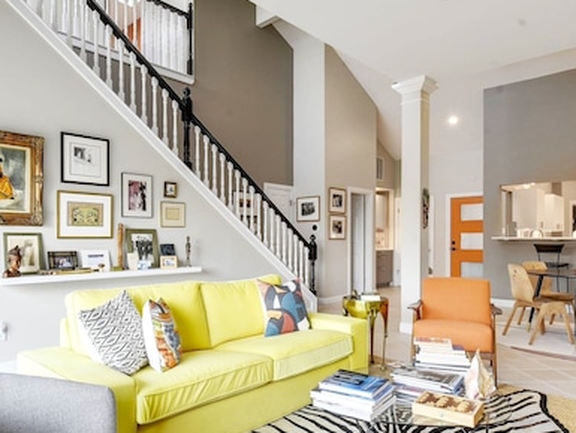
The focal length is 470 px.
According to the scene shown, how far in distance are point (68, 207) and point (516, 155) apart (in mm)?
6795

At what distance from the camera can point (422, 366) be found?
8.30 feet

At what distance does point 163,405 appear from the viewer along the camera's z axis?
6.89ft

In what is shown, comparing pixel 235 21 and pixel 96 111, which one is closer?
pixel 96 111

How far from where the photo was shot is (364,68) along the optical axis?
8122 millimetres

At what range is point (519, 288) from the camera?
5.32m

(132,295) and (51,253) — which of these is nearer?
(132,295)

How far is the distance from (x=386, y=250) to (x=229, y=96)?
5.24m

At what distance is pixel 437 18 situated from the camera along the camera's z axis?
4085mm

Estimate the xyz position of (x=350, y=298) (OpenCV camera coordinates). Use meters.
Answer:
(0.50, 0.67, 3.84)

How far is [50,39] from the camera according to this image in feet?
12.4

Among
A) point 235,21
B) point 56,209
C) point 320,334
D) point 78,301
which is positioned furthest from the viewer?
point 235,21

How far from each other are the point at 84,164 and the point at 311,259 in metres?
3.38

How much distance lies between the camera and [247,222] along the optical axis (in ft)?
19.5

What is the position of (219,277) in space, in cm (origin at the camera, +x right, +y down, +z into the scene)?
(-75, 66, 498)

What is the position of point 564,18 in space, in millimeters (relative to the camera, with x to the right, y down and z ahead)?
(2220, -1591, 4078)

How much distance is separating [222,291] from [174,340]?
82 cm

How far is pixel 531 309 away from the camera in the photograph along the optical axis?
5896 mm

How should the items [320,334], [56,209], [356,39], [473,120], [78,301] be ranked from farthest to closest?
[473,120] > [356,39] > [56,209] > [320,334] > [78,301]

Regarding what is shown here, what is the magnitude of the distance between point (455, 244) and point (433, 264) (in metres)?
0.62

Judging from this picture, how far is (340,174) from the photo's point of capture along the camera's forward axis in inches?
311

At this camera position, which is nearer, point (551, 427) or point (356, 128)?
point (551, 427)

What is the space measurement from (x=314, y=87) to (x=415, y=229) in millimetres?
3451
